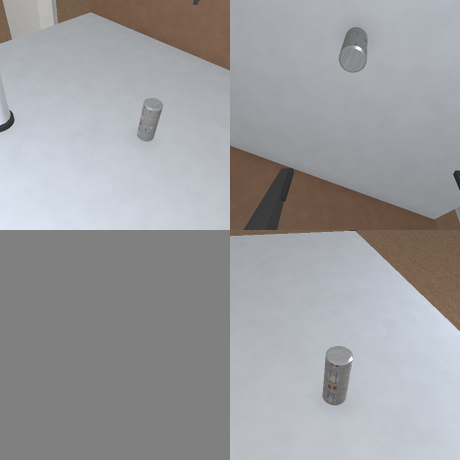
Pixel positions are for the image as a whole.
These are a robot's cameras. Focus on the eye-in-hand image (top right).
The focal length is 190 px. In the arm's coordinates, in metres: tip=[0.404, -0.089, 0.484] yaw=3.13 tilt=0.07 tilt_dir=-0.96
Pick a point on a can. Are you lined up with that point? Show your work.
Can: pixel (354, 50)
Spot straight below the gripper: (370, 23)
Offset right in the image ≈ -0.029 m
Offset up in the image ≈ -0.016 m
Image right, in the arm's axes = (cos(yaw), sin(yaw)) = (cos(3.13), sin(3.13)) = (-1.000, 0.012)
Image up, in the arm's axes = (-sin(yaw), cos(yaw)) = (-0.012, -1.000)
Move = offset right · image right + offset up · image up = -0.029 · (-1.000, 0.012) + (-0.016) · (-0.012, -1.000) = (0.029, 0.016) m
New position = tip + move = (0.404, -0.089) + (0.029, 0.016) = (0.433, -0.073) m
Length of the move = √(0.029² + 0.016²) = 0.033 m
Lined up (within 0.02 m)? 0.033 ≥ 0.02, so no
